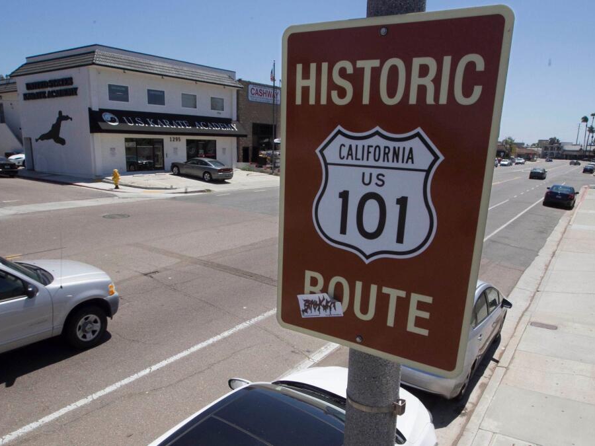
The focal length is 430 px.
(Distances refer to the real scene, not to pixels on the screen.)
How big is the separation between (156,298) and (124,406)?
11.4ft

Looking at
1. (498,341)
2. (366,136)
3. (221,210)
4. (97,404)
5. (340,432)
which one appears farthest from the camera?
(221,210)

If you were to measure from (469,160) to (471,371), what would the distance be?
5.38 meters

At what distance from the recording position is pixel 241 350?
6.57 meters

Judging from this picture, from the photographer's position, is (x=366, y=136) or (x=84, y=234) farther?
(x=84, y=234)

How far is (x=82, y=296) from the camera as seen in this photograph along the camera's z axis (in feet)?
20.7

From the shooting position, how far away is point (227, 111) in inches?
1409

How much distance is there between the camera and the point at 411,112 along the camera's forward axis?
4.53 ft

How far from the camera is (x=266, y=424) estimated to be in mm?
3095

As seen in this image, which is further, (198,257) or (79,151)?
(79,151)

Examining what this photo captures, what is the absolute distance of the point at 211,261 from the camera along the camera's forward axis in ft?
36.1

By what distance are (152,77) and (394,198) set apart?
31842 mm

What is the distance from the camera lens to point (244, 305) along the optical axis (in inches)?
324

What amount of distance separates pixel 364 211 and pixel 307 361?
5.26 meters

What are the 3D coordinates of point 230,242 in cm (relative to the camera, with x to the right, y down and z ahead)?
(-203, 60, 1304)

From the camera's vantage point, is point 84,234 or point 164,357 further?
point 84,234

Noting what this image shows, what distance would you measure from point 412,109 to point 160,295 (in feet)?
26.4

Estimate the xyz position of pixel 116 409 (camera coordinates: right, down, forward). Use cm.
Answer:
(-212, 219, 500)

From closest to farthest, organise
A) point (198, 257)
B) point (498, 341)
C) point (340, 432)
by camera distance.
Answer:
1. point (340, 432)
2. point (498, 341)
3. point (198, 257)

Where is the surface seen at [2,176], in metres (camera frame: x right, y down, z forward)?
(-19.63, -3.08, 28.25)

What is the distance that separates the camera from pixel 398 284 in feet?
4.84

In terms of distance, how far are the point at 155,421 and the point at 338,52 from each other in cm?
469

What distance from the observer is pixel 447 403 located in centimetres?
569
